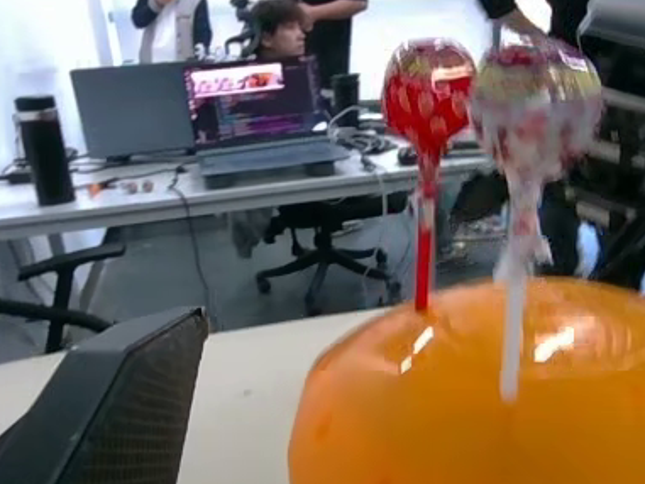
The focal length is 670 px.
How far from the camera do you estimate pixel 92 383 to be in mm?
72

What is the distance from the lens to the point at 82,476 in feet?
0.21

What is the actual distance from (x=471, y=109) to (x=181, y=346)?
0.376ft

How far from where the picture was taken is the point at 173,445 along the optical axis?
0.281 ft

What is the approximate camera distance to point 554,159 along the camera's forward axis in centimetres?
17.5

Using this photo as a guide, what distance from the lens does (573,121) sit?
0.17 m

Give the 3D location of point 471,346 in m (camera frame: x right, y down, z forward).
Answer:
(0.040, 0.028, 0.174)

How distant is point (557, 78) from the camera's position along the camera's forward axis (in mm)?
166

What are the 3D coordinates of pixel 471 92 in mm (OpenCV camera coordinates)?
(39, -39, 177)

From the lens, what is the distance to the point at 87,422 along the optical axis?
2.60 inches

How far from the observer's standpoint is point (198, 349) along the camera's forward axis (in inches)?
3.88

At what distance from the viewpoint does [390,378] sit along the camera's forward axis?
0.571ft

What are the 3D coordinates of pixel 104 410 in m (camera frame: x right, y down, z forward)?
(-0.022, 0.017, 0.068)
